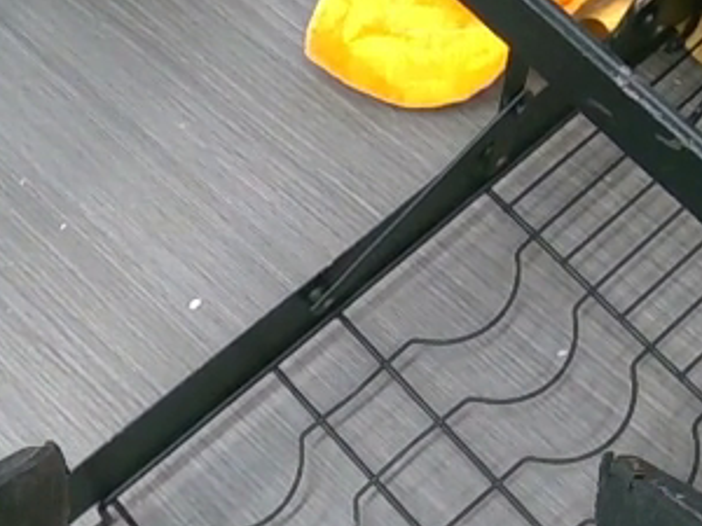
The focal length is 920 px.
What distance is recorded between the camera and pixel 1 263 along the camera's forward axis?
1.488ft

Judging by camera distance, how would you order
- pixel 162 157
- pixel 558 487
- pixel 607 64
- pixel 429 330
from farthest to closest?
pixel 162 157, pixel 429 330, pixel 558 487, pixel 607 64

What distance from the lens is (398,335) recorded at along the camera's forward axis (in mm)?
410

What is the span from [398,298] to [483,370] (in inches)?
1.99

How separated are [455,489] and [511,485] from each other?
0.94 inches

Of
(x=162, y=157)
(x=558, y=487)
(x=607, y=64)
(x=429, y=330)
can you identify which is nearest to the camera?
(x=607, y=64)

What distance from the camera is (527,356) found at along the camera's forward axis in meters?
0.40

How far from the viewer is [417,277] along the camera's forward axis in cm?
42.0

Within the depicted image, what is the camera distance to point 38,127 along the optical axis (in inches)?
18.91

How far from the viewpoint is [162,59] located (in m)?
0.49

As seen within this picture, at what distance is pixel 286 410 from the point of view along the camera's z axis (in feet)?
1.32

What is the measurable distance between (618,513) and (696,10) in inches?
13.85

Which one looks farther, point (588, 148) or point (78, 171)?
point (78, 171)

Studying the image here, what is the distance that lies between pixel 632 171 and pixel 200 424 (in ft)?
0.75

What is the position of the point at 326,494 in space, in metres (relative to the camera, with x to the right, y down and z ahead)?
(-0.010, 0.100, 0.386)

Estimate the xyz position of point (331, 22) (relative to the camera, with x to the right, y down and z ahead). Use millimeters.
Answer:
(-10, -120, 476)

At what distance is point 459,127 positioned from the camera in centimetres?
46.4

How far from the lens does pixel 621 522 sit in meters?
0.13

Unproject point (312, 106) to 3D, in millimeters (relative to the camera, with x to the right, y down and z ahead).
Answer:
(-19, -78, 474)

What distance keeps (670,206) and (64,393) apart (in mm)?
293

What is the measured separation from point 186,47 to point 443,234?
0.573 ft

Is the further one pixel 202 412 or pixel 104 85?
pixel 104 85
